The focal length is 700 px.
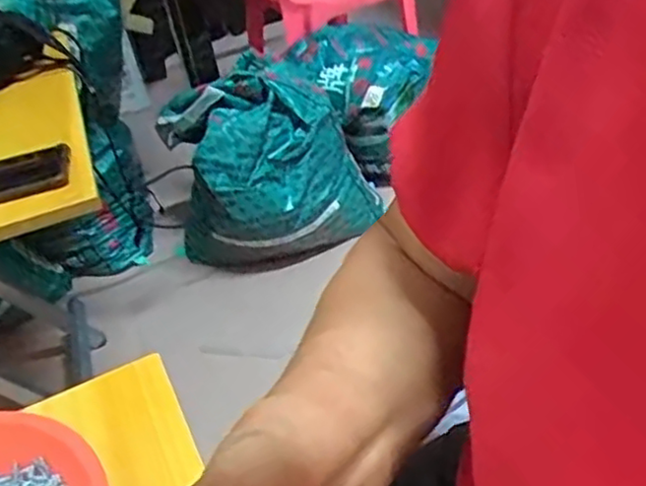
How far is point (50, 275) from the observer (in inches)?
49.36

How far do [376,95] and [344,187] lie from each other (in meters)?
0.177

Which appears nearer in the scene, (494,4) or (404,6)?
(494,4)

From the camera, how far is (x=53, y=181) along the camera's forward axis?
0.648 meters

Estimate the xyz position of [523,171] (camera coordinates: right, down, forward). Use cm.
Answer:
(6.1, -2.2, 21.3)

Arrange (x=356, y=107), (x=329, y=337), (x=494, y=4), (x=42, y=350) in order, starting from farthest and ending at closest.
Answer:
(x=356, y=107), (x=42, y=350), (x=329, y=337), (x=494, y=4)

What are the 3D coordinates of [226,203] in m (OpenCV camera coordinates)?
(-0.155, -0.063, 1.113)

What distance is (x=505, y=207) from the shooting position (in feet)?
0.724

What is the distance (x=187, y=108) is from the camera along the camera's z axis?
3.694 feet

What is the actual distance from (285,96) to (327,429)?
951 mm

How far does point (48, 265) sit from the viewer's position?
1236mm

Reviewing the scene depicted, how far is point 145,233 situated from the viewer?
1.227 meters

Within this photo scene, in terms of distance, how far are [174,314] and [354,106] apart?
48.1 centimetres

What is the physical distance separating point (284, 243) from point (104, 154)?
34.6 centimetres

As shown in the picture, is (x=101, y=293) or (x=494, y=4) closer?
(x=494, y=4)

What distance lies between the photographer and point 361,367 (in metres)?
0.270

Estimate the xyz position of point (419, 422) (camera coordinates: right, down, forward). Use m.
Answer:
(0.039, 0.072, 0.280)

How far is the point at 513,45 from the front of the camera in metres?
0.227

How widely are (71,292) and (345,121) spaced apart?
0.581 m

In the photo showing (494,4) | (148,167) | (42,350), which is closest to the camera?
(494,4)

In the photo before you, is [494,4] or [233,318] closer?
[494,4]

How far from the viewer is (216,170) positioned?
1.111 metres

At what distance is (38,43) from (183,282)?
0.506m
